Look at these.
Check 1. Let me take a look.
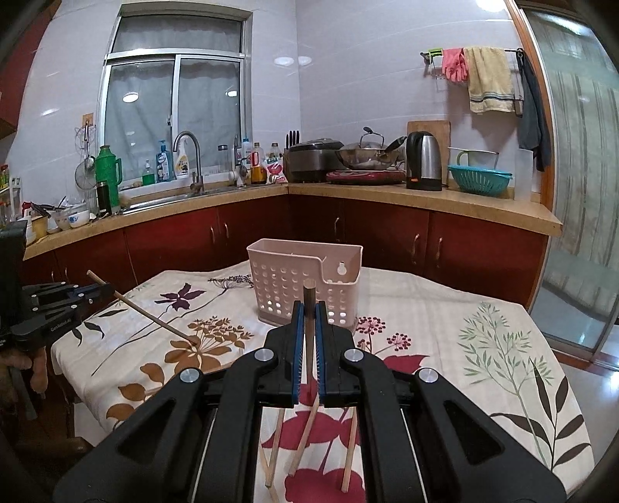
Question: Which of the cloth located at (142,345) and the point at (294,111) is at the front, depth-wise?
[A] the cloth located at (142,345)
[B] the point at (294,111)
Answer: A

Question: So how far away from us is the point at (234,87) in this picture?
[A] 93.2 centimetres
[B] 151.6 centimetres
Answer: B

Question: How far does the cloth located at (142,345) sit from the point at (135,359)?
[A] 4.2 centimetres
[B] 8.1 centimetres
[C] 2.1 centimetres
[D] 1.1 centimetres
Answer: A

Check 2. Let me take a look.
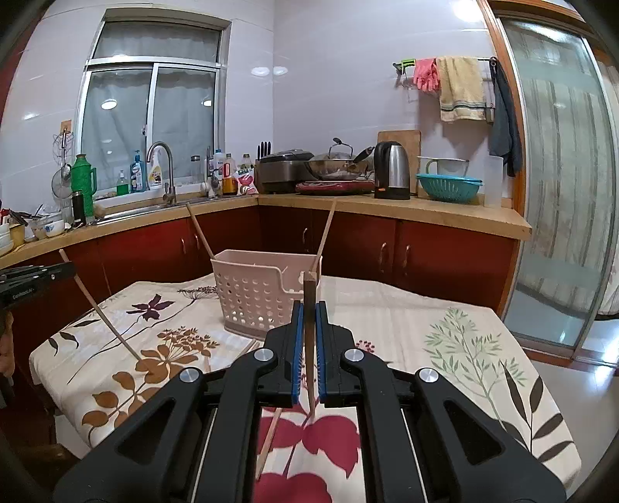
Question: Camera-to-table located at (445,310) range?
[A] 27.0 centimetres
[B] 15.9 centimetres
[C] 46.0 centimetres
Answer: C

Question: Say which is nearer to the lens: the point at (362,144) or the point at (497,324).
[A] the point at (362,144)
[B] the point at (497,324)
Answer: B

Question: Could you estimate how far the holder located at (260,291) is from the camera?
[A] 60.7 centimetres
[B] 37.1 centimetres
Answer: B

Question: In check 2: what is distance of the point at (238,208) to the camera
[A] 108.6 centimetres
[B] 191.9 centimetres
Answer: A

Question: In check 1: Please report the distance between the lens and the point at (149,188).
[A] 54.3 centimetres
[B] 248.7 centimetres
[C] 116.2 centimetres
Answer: C

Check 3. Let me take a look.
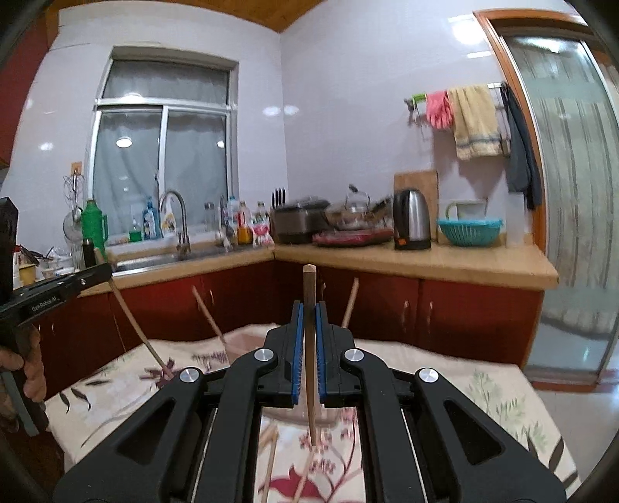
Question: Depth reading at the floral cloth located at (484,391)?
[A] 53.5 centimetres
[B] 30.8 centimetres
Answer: B

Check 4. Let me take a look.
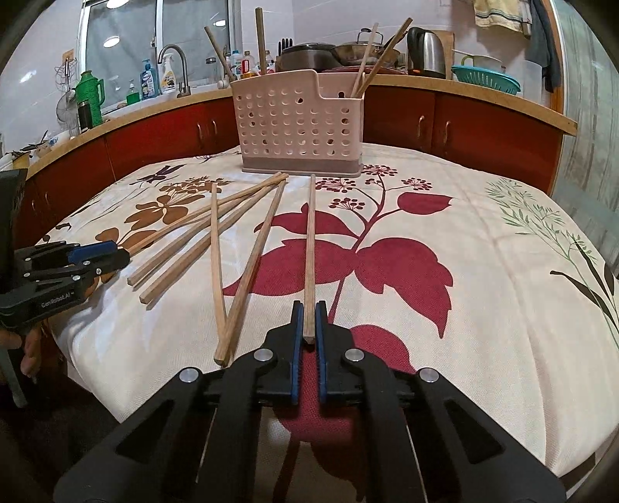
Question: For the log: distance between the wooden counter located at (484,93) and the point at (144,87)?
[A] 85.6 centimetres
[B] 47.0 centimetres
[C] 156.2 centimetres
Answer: C

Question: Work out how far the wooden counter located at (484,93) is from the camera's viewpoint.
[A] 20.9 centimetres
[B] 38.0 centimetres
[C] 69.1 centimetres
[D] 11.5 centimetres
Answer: B

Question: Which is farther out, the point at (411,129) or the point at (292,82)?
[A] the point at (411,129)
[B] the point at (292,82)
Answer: A

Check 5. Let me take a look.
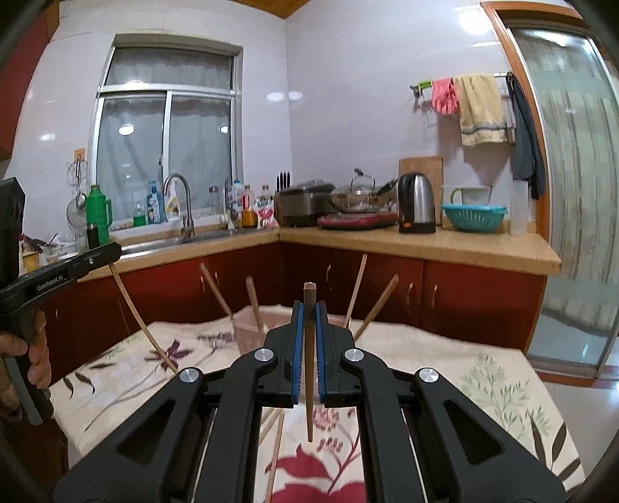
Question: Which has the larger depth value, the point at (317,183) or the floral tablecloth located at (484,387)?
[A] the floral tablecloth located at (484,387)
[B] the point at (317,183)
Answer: B

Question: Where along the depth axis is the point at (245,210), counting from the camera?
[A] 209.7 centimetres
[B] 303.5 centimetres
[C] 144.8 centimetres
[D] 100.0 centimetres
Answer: C

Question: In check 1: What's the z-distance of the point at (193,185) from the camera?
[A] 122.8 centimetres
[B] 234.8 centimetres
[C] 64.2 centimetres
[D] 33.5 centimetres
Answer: A

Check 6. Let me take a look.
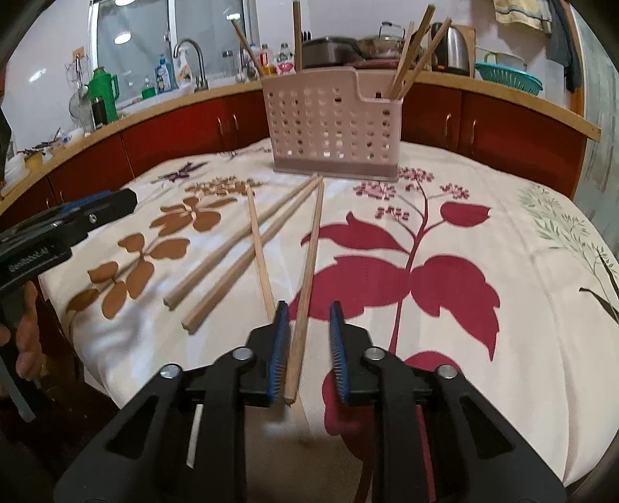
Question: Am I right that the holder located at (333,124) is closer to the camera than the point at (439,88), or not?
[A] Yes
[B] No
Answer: A

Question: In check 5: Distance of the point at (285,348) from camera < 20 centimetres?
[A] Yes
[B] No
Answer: A

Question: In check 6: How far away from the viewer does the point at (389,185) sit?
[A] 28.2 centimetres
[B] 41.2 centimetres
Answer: A

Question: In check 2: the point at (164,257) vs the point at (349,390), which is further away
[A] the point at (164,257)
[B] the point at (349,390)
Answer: A

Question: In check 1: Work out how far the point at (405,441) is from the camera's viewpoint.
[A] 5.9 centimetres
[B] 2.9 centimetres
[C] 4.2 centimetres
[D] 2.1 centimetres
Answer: C

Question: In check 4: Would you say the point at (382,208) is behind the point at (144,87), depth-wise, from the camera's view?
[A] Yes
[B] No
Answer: B

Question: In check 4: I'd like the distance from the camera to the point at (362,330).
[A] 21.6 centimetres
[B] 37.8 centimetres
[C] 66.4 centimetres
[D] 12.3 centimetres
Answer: D

